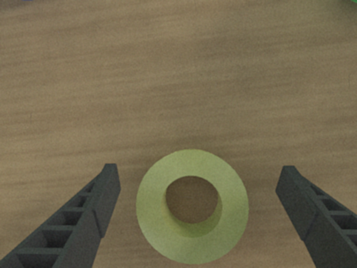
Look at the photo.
Query: dist the spot at pixel (189, 71) to the spot at pixel (288, 74) in mm? A rough figure will do. Leave out the unit.
Result: 60
Query: dist the spot at pixel (256, 142) to the spot at pixel (167, 197) in mm? A rough figure will do. Leave out the unit.
Result: 64
Query: dist the spot at pixel (321, 6) to the spot at pixel (29, 138) in mm? A rough figure will do. Leave out the unit.
Result: 201
Query: Depth estimate for the spot at pixel (256, 142), please. (Unit: mm) A rough figure will do. Leave out the unit.
Result: 125
